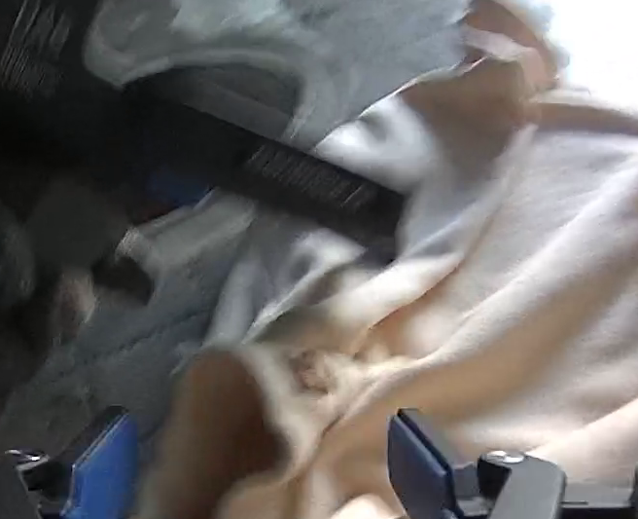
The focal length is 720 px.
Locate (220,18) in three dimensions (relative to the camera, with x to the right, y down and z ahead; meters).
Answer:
(-0.087, -0.217, 0.619)

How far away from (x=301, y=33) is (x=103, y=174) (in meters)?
0.36

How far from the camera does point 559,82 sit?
0.36 meters

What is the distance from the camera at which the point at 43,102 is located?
18.1 cm

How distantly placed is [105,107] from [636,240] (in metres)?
0.19

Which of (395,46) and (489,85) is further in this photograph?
(395,46)

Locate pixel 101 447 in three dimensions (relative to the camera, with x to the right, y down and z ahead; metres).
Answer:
(-0.032, 0.028, 0.100)

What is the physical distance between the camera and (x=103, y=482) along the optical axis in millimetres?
99

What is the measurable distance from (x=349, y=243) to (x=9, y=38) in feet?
0.41

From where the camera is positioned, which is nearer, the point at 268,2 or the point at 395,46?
the point at 395,46

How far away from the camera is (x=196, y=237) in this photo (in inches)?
13.57

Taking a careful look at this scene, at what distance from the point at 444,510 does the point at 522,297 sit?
14.9cm

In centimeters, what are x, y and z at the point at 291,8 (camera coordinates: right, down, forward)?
(-2.2, -21.3, 58.8)

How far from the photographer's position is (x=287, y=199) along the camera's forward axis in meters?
0.22

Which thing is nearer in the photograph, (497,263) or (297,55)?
(497,263)

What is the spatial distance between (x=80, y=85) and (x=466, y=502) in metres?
0.15

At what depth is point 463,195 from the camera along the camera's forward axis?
31.1 centimetres

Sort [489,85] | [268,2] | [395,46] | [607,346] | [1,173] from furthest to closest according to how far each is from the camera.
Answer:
[268,2] → [395,46] → [489,85] → [607,346] → [1,173]

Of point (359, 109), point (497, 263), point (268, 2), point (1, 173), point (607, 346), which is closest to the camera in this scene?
point (1, 173)

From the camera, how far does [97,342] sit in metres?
0.30

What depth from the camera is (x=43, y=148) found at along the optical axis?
19.2cm

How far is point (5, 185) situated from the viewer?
0.20 metres

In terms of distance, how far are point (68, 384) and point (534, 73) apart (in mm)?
266
